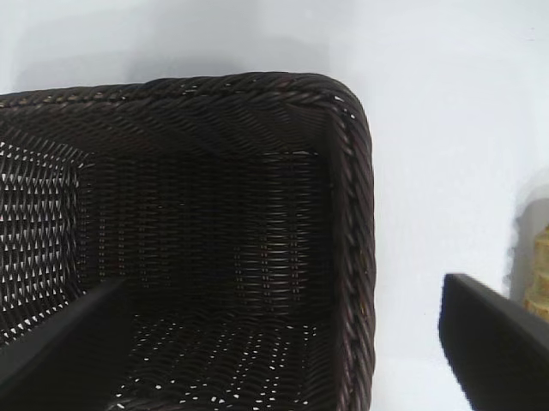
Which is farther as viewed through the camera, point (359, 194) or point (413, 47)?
point (413, 47)

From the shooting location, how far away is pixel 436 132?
296 mm

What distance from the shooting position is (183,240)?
0.315 m

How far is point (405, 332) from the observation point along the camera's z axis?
295 mm

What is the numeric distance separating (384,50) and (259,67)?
0.289 ft

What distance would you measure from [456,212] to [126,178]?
23.4 centimetres

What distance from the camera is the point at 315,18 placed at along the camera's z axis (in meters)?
0.315

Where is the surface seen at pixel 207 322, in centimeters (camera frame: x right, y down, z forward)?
(-4.8, 8.7, 30.2)

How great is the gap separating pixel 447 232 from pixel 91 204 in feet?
0.839

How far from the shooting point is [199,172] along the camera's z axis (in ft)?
1.030

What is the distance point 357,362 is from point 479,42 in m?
0.225

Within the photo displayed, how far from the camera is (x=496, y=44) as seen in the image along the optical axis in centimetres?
29.1

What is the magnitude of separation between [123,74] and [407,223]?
241 mm

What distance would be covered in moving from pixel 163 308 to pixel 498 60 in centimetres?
28.3

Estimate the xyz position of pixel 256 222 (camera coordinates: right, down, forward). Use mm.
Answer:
(-14, 18, 303)

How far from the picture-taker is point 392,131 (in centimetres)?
30.2

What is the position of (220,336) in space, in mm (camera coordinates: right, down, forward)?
(-37, 92, 288)

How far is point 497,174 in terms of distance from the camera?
286 millimetres

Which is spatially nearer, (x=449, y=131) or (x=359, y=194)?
(x=359, y=194)

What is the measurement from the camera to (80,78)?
0.351 meters

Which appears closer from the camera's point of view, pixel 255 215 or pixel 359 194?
pixel 359 194
